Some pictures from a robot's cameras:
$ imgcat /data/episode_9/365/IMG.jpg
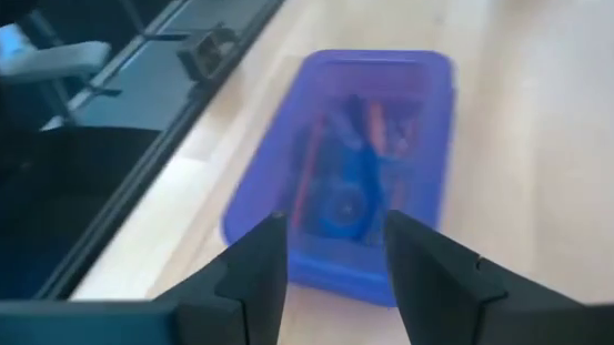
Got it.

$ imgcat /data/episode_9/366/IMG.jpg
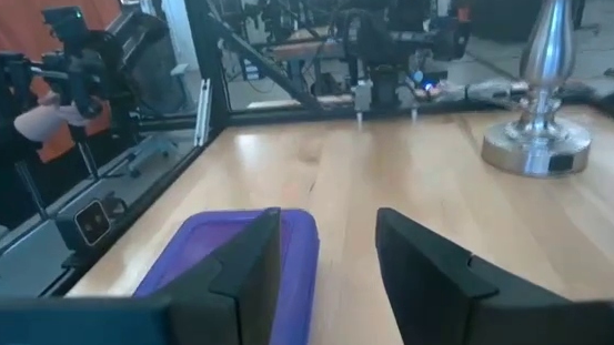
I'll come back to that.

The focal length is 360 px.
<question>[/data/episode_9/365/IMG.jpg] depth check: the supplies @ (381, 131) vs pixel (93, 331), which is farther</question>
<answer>The supplies @ (381, 131).</answer>
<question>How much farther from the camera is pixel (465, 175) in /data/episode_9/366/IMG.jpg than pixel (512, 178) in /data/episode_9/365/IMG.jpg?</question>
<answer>8.0 inches.</answer>
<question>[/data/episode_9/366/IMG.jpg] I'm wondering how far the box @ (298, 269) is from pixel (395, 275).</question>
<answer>7.7 inches.</answer>
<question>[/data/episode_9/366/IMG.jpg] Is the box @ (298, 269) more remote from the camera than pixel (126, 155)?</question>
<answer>No.</answer>
